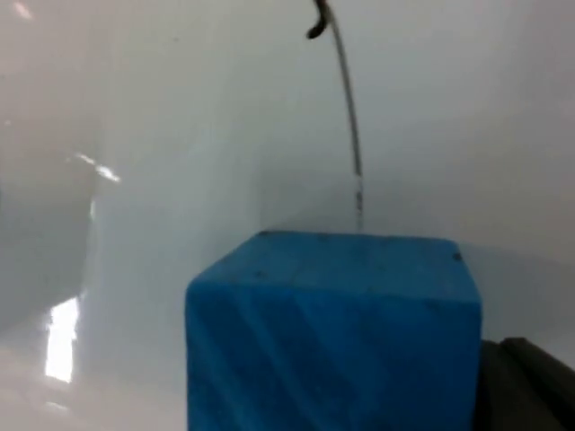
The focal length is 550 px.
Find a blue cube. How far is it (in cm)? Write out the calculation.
Location: (331, 332)
Edges: (185, 331), (480, 331)
Apparent size = 480 - 185 = 295 px
Actual size ≈ 5.2 cm
Depth = focal length · actual size / apparent size = 550 · 5.2 / 295 = 9.7 cm
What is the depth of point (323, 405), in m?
0.10
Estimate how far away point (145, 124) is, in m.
0.15
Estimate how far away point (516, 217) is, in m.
0.13
